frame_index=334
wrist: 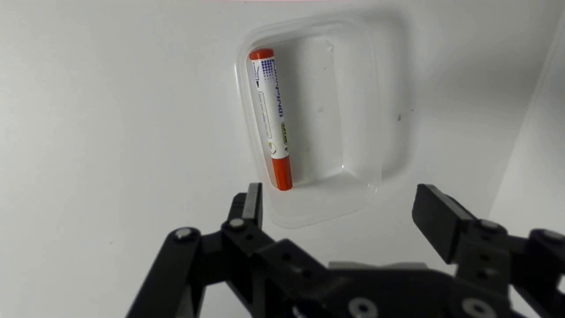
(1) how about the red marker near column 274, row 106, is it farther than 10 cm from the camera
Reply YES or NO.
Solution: YES.
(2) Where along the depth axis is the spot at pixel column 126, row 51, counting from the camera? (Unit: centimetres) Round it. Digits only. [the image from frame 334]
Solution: 26
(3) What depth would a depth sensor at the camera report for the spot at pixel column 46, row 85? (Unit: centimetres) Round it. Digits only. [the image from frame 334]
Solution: 25
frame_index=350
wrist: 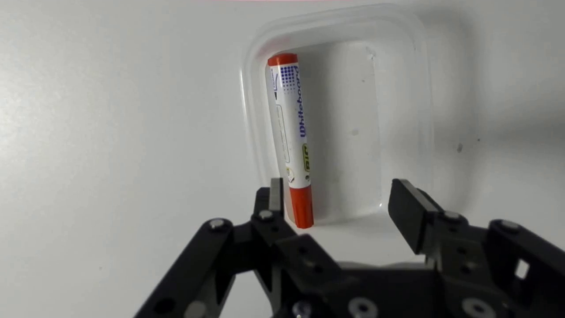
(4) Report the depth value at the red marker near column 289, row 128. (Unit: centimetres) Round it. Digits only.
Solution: 23
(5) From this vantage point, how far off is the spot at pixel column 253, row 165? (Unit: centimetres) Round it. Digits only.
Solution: 25
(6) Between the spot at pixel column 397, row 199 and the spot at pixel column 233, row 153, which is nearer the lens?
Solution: spot at pixel column 397, row 199
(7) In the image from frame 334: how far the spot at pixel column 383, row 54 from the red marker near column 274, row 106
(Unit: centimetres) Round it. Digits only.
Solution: 12
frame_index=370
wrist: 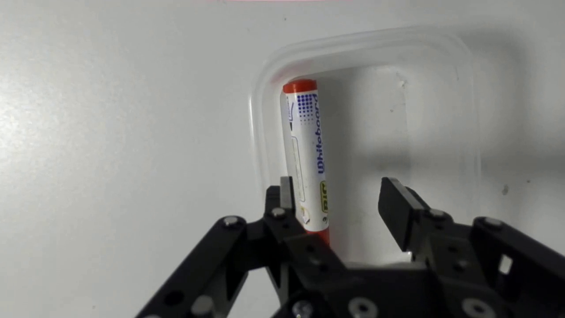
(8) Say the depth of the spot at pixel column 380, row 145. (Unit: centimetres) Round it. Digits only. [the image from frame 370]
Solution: 22
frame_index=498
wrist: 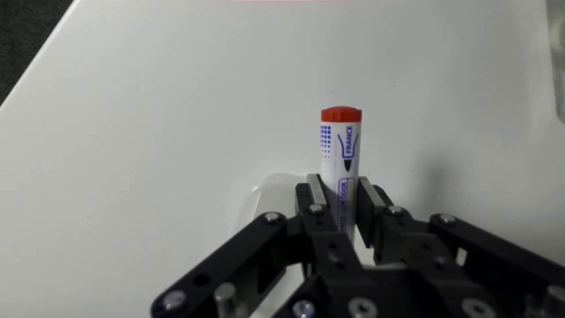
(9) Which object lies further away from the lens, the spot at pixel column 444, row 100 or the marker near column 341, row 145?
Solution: spot at pixel column 444, row 100
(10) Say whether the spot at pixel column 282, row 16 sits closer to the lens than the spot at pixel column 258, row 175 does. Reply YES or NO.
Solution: YES.
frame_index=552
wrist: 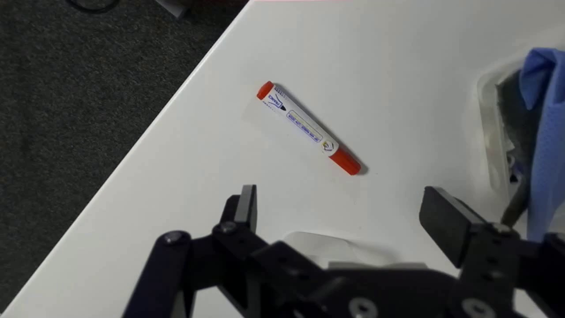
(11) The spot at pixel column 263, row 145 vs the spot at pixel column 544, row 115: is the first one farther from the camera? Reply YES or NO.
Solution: YES.
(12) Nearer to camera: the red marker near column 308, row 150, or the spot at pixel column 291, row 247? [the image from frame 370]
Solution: spot at pixel column 291, row 247
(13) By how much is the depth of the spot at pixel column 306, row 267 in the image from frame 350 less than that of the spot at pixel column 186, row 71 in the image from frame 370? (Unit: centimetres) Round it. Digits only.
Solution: 12
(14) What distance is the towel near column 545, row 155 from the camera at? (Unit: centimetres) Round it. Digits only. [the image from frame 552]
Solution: 27
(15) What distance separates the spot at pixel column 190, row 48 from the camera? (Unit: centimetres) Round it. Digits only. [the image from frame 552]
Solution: 114
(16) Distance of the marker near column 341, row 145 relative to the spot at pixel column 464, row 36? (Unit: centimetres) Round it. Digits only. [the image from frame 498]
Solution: 17
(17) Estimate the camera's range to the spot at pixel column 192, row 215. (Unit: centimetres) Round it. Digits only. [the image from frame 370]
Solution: 23
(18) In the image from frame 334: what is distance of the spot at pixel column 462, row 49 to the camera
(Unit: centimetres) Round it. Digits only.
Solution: 33
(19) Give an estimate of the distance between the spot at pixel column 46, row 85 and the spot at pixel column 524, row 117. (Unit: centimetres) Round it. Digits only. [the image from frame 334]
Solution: 49
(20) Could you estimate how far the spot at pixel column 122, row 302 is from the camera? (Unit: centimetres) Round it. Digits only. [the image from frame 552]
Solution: 41
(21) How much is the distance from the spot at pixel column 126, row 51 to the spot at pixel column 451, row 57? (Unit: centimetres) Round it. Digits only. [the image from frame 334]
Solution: 30
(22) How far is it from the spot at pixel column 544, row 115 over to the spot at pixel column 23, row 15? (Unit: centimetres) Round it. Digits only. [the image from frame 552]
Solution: 144
